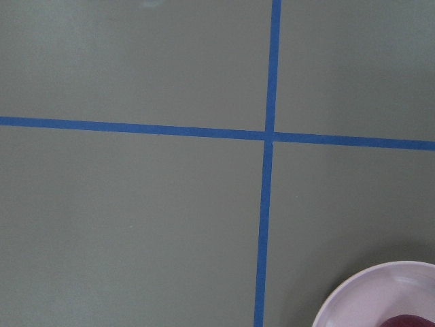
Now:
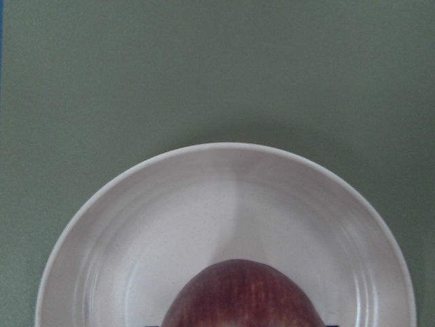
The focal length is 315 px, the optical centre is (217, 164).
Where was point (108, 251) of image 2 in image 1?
[332, 316]
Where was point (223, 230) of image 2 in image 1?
[393, 305]
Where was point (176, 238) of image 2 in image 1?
[367, 309]
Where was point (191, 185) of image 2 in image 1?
[377, 280]
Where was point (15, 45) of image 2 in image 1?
[276, 199]
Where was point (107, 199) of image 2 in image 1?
[341, 289]
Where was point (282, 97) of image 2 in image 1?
[423, 229]
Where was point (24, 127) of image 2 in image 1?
[279, 244]
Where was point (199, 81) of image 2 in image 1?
[377, 220]
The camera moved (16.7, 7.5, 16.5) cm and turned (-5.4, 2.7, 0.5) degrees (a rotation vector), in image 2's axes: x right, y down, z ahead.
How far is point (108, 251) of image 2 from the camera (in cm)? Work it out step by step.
In image 1: (332, 316)
Lens distortion: small
With the camera's turn undone = (332, 316) rotated by (5.4, -2.7, -0.5) degrees = (312, 278)
Parallax in x = 312 - 108 = 204 px
Pixels from centre = 312 - 217 = 95 px
Depth = (focal length * move right - pixels from centre * move ahead) / parallax = (315 * 16.7 - 95 * 16.5) / 204 = (5260.5 - 1567.5) / 204 = 3693 / 204 = 18.1 cm
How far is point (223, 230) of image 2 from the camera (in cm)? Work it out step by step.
In image 1: (393, 305)
Lens distortion: small
With the camera's turn undone = (393, 305) rotated by (5.4, -2.7, -0.5) degrees = (369, 266)
Parallax in x = 369 - 223 = 146 px
Pixels from centre = 369 - 217 = 152 px
Depth = (focal length * move right - pixels from centre * move ahead) / parallax = (315 * 16.7 - 152 * 16.5) / 146 = (5260.5 - 2508) / 146 = 2752.5 / 146 = 18.9 cm
